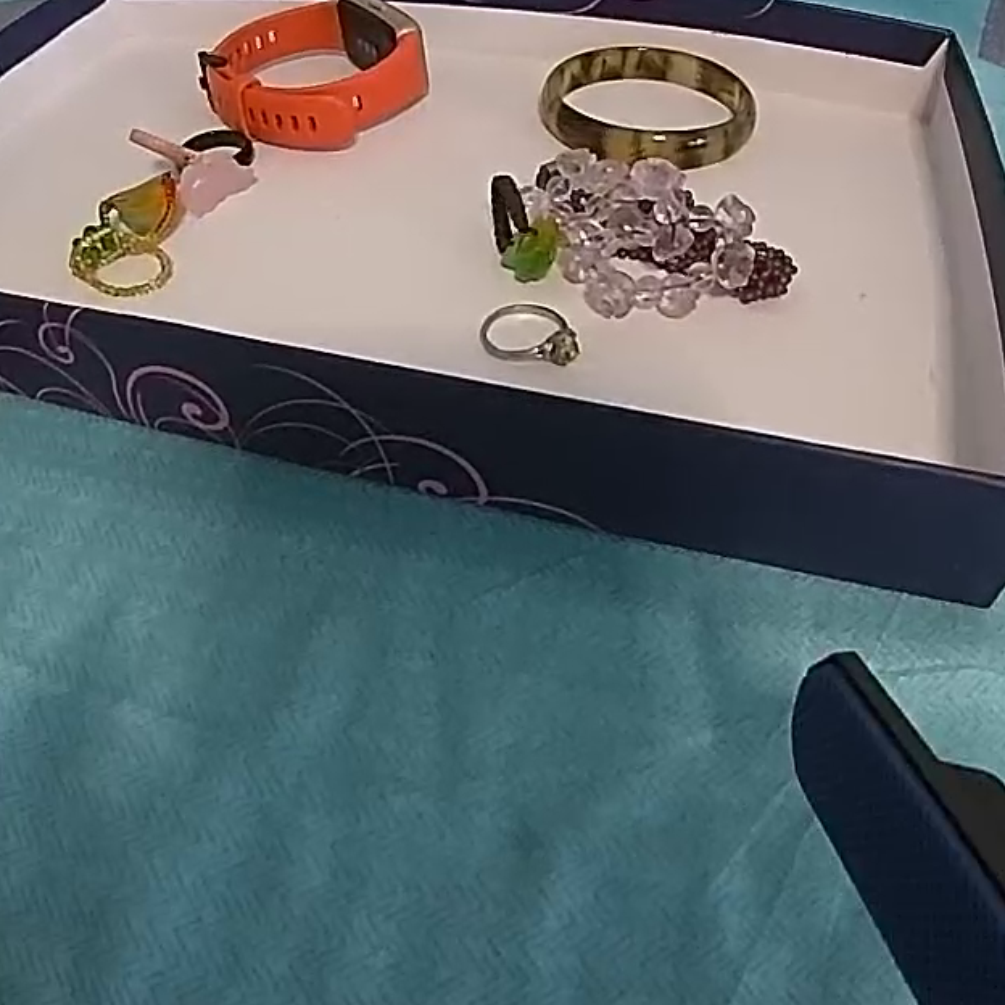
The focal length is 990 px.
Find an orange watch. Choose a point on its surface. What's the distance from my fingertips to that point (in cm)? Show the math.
Where the fingertips would meet: at (394, 671), depth ≈ 12.9 cm
Orange watch: at (301, 116), depth ≈ 25.9 cm
Ahead = object depth − fingertip depth = 25.9 − 12.9 = 13.0 cm
Right of the fingertips ≈ -2.4 cm
Down from the fingertips ≈ -11.3 cm
Straight-line distance = √(ahead² + right² + down²) = √(13.0² + (-2.4)² + (-11.3)²) = 17.4 cm
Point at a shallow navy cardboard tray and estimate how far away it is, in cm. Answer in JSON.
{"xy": [865, 517], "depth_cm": 14.3}
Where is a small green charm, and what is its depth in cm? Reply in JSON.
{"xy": [535, 248], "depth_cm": 21.3}
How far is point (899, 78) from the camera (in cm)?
25.9
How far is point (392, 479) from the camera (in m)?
0.179
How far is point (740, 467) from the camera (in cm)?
14.6
